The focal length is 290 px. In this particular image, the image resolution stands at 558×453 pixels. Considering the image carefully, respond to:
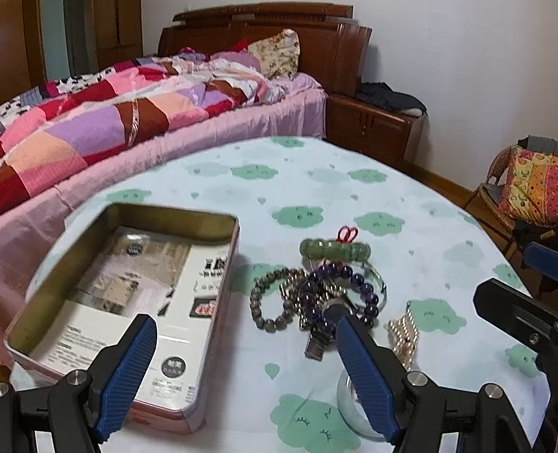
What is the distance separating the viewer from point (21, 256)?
0.569 metres

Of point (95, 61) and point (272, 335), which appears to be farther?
point (95, 61)

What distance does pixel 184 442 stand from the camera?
5.82 inches

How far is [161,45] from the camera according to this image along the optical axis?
7.729ft

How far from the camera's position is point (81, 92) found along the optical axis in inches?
36.02

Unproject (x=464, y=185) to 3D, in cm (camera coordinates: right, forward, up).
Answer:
(126.7, 168.3, 29.0)

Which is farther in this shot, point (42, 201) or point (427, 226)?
point (42, 201)

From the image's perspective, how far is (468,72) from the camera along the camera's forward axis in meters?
1.319

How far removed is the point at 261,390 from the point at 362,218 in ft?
0.844

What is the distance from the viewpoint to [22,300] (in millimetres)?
584

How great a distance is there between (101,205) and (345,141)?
156.3 centimetres

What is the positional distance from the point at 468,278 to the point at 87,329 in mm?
405

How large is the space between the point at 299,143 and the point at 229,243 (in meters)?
0.300

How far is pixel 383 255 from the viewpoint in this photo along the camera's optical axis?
0.324 metres

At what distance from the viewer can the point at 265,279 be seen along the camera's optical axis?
27.6cm

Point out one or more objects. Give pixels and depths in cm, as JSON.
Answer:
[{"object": "open tin", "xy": [128, 289], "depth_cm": 24.5}]

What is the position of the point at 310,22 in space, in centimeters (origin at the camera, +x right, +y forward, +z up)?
(24.9, 159.4, 136.0)

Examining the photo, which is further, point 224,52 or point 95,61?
point 95,61
